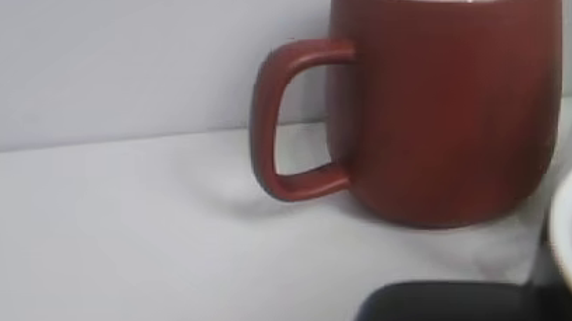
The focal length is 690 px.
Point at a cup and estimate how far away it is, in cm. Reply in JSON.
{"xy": [442, 53], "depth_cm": 21.4}
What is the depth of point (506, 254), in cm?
24.2
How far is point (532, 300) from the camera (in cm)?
10.9
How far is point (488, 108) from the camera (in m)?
0.23
